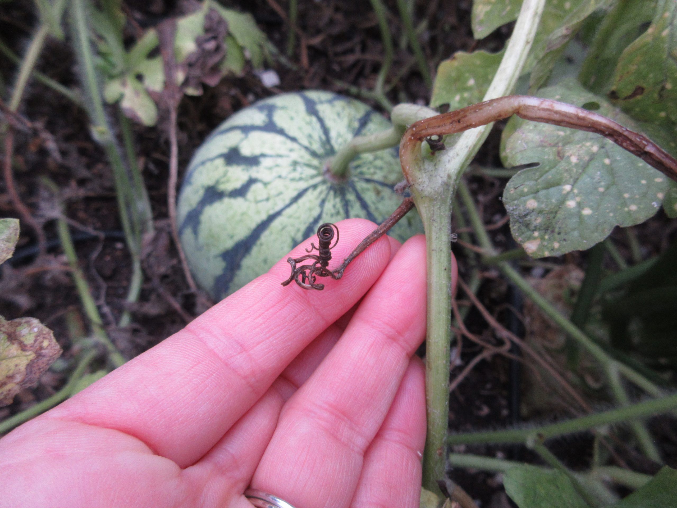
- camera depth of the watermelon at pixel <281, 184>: 32.2 centimetres.
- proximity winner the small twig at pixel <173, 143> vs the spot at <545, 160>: The spot at <545, 160>.
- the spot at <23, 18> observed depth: 41.1 centimetres.
